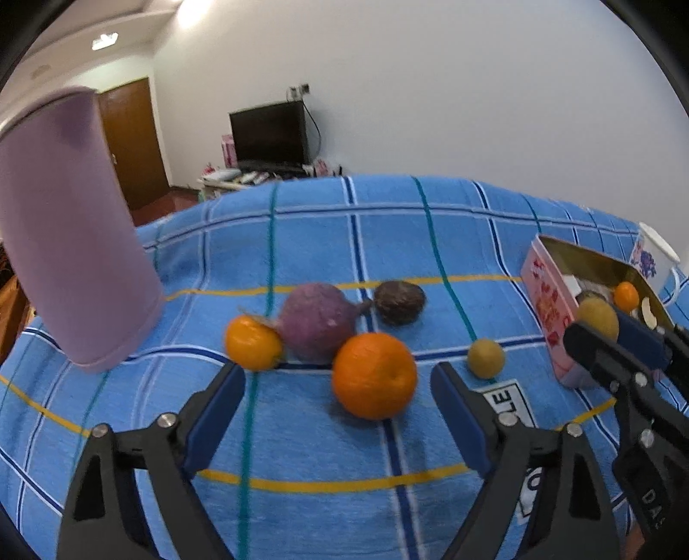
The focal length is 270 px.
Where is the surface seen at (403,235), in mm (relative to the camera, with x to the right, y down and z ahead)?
(64, -57, 245)

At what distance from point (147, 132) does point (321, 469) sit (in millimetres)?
4554

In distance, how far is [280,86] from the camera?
1.379 metres

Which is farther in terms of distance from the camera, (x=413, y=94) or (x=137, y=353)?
(x=413, y=94)

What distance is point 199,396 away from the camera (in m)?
0.080

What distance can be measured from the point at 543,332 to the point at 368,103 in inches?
57.47

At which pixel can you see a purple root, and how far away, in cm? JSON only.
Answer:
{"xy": [317, 321], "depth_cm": 14.2}

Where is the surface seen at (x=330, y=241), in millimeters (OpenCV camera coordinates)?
(-6, -49, 242)

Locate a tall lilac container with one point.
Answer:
[73, 241]

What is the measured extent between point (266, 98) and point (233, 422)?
6.879ft

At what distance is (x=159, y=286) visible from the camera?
0.734ft

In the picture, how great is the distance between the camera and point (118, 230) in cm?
15.6

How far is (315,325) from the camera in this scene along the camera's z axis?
0.142 m

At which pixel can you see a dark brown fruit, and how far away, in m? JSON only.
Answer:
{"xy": [399, 302], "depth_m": 0.181}

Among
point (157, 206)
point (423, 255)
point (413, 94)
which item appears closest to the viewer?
point (423, 255)

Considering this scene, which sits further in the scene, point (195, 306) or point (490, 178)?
point (490, 178)

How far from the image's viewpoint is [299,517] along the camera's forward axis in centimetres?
9.4

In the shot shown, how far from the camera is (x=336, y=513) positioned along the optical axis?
0.314 feet

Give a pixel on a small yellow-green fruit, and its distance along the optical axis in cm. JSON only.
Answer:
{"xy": [485, 359], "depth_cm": 14.3}

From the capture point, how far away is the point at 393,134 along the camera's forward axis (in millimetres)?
1191

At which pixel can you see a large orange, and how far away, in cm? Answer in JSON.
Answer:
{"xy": [373, 375], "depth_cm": 12.1}

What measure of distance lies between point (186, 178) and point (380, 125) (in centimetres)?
295.9
